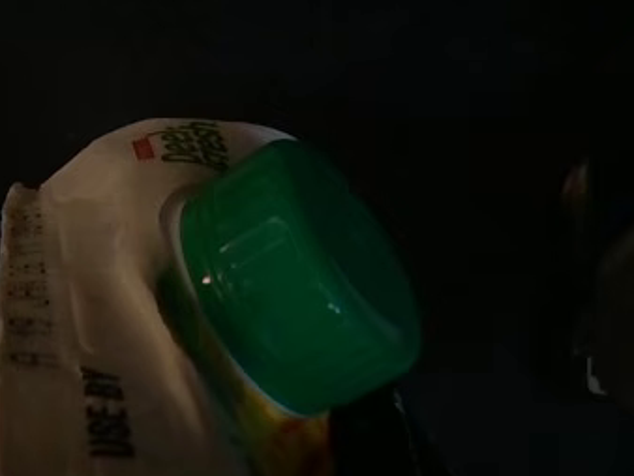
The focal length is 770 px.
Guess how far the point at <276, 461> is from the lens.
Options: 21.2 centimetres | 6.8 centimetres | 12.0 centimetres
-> 6.8 centimetres
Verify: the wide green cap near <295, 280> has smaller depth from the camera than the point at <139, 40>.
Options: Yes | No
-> Yes
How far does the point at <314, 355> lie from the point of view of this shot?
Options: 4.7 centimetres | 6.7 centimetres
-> 6.7 centimetres
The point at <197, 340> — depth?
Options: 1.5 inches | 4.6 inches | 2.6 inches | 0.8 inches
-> 2.6 inches
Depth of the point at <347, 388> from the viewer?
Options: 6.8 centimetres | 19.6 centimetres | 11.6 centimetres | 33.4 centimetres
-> 6.8 centimetres
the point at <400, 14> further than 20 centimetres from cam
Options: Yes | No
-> Yes
